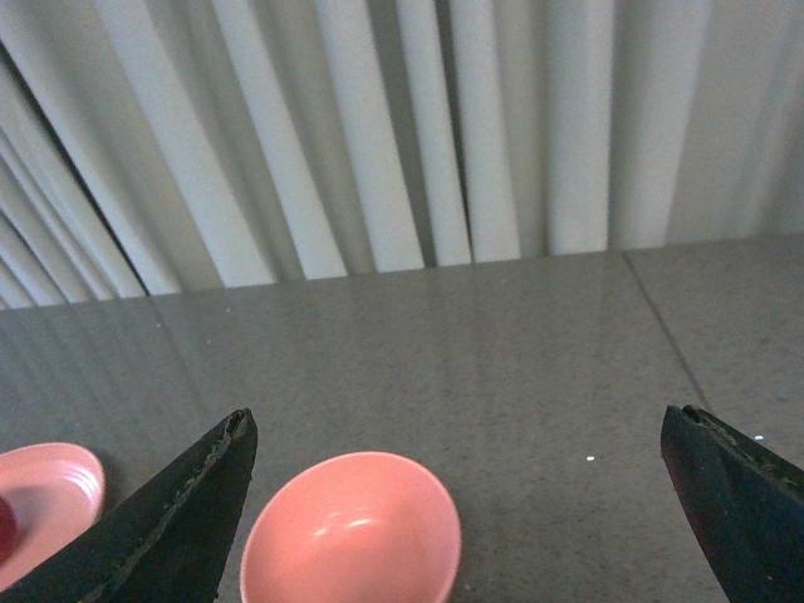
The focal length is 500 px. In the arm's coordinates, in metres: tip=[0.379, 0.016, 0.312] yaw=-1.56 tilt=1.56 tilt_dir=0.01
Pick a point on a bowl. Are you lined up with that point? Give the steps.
Bowl: at (352, 529)
Spot straight below the gripper: below the picture
Gap right in the picture ≈ -0.090 m
Gap up in the picture ≈ 0.158 m
Picture right, in the arm's axes = (cos(yaw), sin(yaw)) = (cos(-1.56), sin(-1.56)) = (0.011, -1.000)
Picture up, in the arm's axes = (-sin(yaw), cos(yaw)) = (1.000, 0.011)
Move = gap right * picture right + gap up * picture up = -0.090 * (0.011, -1.000) + 0.158 * (1.000, 0.011) = (0.157, 0.092) m
Goal = tip + move = (0.379, 0.016) + (0.157, 0.092) = (0.536, 0.108) m
Length of the move = sqrt(0.157^2 + 0.092^2) = 0.182 m
Lined up (within 0.02 m)? 0.182 >= 0.02, so no
